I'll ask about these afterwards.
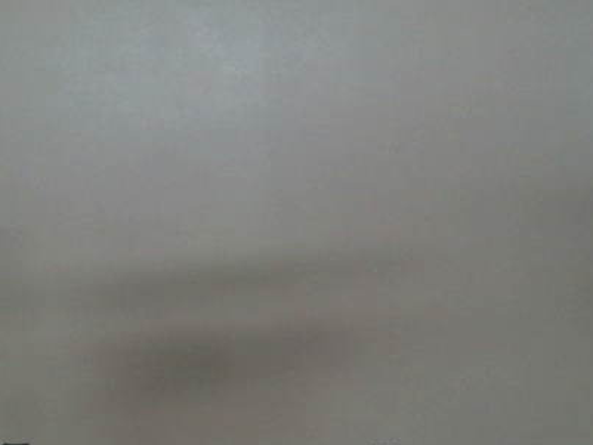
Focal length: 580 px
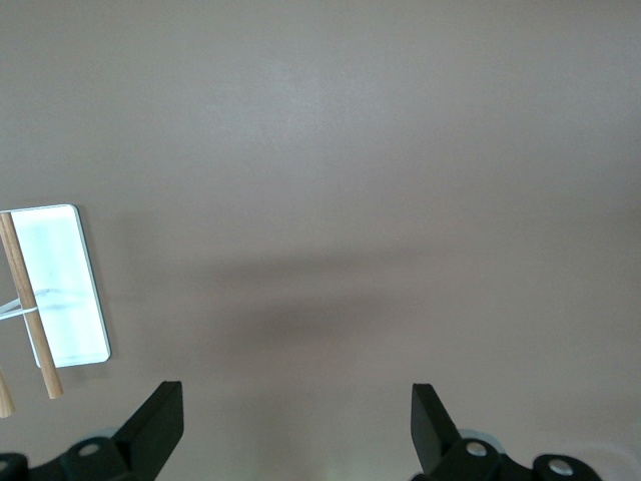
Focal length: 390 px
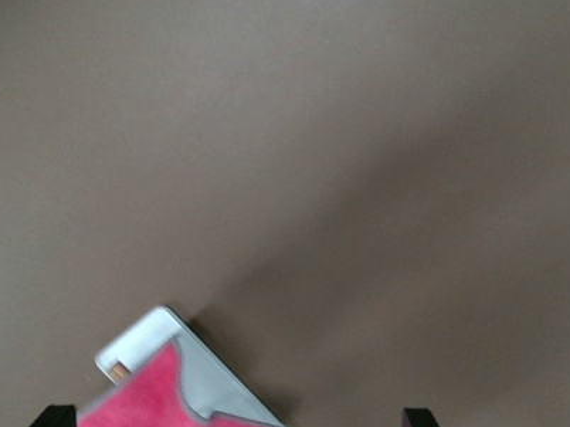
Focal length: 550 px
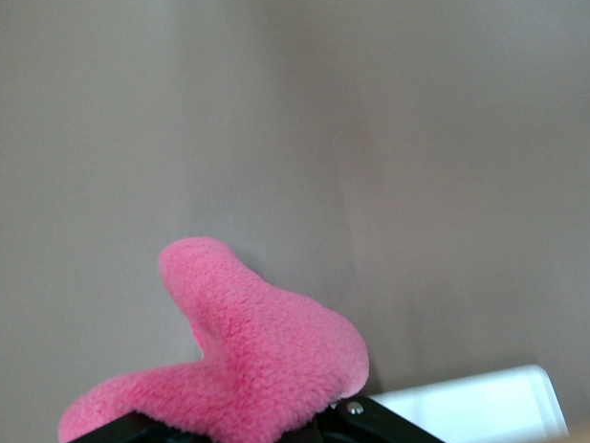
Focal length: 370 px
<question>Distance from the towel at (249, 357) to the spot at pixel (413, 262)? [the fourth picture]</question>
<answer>About 21.2 cm.</answer>
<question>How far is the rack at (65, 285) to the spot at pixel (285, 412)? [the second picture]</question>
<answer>About 38.3 cm.</answer>
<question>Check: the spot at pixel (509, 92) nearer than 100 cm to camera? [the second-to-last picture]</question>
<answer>Yes.</answer>
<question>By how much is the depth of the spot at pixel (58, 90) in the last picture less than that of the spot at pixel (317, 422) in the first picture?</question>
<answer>22.0 cm.</answer>
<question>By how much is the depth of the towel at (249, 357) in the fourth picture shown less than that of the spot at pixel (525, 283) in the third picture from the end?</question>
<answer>47.0 cm.</answer>
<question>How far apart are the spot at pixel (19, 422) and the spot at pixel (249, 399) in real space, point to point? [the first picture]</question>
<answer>About 23.7 cm.</answer>
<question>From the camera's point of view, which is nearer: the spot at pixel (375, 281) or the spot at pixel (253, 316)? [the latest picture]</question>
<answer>The spot at pixel (253, 316).</answer>
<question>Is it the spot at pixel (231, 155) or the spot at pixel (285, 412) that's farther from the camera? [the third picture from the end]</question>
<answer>The spot at pixel (285, 412).</answer>
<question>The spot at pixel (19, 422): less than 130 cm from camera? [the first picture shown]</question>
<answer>Yes.</answer>
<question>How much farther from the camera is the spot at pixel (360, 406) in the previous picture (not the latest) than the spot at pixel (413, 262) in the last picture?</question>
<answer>28.4 cm.</answer>
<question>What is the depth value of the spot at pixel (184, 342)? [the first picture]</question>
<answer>About 56.6 cm.</answer>
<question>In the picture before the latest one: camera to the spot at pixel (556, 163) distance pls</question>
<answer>About 51.4 cm.</answer>
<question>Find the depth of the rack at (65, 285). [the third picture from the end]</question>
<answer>About 55.6 cm.</answer>
